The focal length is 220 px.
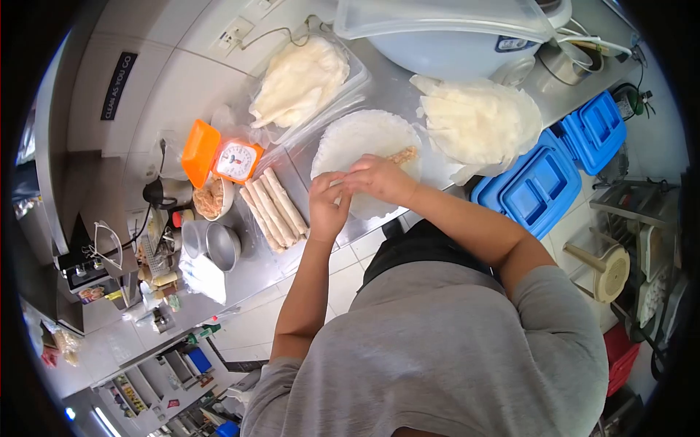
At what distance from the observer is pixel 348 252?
58.78 inches

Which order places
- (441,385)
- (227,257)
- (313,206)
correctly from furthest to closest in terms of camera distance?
1. (227,257)
2. (313,206)
3. (441,385)

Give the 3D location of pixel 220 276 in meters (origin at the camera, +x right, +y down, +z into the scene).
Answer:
(-0.515, 0.204, 0.743)

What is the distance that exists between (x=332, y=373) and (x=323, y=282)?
0.24m

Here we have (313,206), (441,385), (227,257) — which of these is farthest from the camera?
(227,257)

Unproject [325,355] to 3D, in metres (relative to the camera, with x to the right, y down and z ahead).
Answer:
(-0.030, 0.140, 0.207)

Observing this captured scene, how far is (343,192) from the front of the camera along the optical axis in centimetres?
41.6

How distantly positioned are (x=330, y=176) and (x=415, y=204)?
0.17 metres

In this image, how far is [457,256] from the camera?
34.1 cm

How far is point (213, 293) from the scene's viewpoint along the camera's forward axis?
0.79 meters

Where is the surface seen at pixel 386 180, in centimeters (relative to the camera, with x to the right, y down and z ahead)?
(5.5, -7.2, 36.4)

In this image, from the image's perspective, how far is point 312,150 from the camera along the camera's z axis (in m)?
0.53

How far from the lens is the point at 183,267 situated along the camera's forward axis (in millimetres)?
785

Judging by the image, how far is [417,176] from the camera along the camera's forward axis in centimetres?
45.5

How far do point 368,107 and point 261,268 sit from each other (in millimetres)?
555

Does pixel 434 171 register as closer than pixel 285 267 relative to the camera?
Yes

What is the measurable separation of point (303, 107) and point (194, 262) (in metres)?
0.77

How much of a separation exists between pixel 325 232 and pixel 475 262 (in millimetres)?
267

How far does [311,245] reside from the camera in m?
0.41

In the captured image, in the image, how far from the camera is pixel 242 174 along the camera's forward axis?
23.14 inches

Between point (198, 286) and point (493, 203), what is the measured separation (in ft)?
3.97

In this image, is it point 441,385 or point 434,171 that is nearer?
point 441,385
